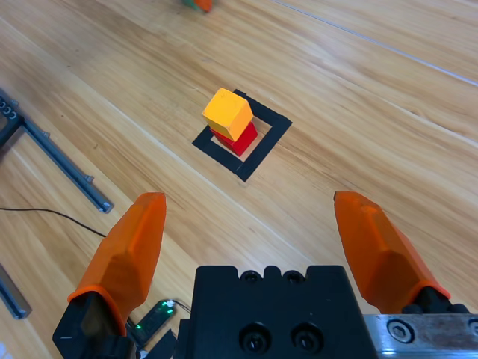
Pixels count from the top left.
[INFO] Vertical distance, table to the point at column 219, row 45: 0 mm.
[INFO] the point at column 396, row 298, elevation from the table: 242 mm.
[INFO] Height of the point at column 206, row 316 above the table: 287 mm.
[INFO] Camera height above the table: 358 mm.
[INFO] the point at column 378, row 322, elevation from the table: 271 mm.
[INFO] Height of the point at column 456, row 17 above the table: 0 mm.
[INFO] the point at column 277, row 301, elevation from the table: 280 mm.
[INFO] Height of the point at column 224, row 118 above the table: 80 mm.
